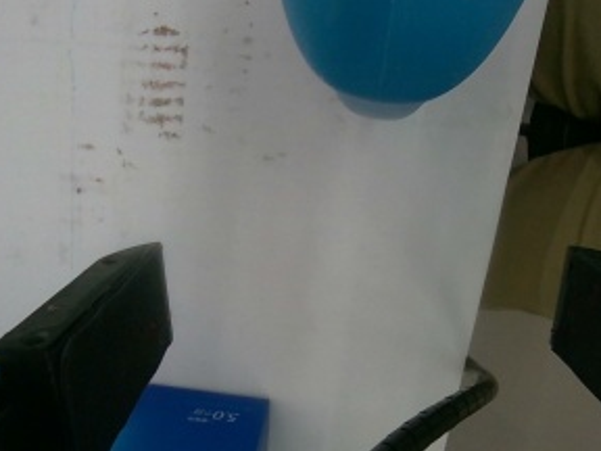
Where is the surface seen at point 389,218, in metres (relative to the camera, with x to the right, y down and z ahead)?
(0.061, -0.005, 0.312)

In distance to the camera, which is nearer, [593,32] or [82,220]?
[82,220]

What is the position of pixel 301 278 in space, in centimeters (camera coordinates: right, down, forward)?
(0.1, 3.8, 32.6)

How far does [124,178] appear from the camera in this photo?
1.056 feet

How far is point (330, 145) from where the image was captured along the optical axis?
30.5cm

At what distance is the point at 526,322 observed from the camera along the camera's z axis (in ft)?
2.56

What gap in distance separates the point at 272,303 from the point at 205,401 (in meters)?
0.09

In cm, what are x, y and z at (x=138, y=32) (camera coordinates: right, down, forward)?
(-10.6, -12.6, 30.2)

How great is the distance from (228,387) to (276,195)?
15.4 cm

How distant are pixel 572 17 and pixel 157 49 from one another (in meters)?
0.34

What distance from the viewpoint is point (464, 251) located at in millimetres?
312

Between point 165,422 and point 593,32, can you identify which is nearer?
point 165,422

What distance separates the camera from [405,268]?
317mm

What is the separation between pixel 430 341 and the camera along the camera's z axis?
327mm

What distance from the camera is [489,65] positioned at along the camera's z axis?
0.941 feet

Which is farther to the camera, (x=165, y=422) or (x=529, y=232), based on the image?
(x=529, y=232)

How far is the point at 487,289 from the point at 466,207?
0.606 feet

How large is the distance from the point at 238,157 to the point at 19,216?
16.8 cm

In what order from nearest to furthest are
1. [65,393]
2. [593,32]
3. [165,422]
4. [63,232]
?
[65,393], [165,422], [63,232], [593,32]

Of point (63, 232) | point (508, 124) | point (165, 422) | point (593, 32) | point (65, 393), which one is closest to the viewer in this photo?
point (65, 393)

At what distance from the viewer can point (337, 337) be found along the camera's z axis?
1.090 ft

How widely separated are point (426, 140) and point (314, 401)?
0.689ft

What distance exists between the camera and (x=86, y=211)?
329 millimetres
